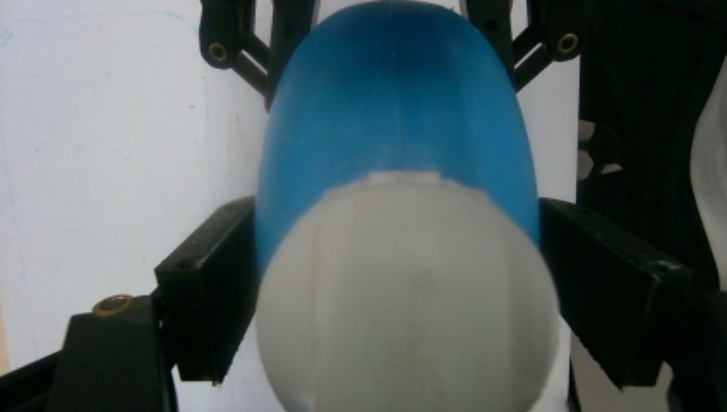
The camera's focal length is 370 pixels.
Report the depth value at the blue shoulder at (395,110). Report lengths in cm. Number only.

7.4

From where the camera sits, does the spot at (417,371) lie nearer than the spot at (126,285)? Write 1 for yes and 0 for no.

1

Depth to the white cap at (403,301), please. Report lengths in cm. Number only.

5.9

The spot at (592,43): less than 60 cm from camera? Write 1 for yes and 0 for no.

1

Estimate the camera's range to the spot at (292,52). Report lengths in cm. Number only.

8.7

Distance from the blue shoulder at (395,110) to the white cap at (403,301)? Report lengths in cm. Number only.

3.7

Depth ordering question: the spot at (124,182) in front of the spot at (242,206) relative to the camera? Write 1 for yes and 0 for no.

0

